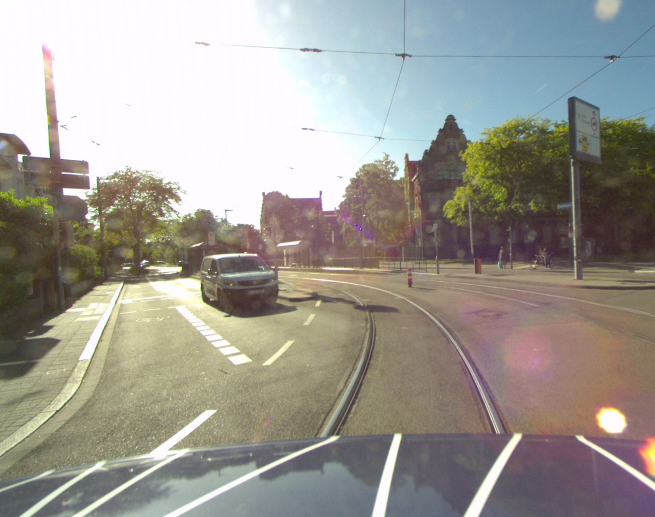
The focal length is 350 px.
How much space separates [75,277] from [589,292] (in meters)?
21.7

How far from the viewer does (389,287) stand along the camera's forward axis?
17.1m

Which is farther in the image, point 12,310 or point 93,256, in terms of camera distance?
point 93,256

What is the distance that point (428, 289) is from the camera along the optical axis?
15694 millimetres

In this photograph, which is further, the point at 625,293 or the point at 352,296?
the point at 352,296

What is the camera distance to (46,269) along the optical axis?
14289 mm

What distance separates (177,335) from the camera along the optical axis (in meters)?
9.29

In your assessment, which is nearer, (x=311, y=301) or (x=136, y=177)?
(x=311, y=301)

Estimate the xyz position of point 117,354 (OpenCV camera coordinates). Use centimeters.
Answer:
(-389, 186, 789)

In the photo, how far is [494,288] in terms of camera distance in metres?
14.2

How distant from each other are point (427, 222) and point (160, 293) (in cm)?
3602

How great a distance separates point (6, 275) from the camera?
8.98 m

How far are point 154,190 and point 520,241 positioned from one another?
59.8m

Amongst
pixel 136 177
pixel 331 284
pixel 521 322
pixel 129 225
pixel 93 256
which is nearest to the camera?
pixel 521 322

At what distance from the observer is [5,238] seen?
31.9 ft

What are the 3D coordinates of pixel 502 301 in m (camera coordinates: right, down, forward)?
(5.82, 1.41, 10.75)

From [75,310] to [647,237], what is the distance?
5908 cm

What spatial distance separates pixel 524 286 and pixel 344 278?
1281 cm

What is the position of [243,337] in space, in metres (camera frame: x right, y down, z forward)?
(-1.69, 1.73, 8.35)

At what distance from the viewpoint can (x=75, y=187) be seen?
636 inches

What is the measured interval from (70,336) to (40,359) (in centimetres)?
236

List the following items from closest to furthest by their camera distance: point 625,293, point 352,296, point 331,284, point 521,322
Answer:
point 521,322, point 625,293, point 352,296, point 331,284

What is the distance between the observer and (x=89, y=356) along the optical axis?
7.73m
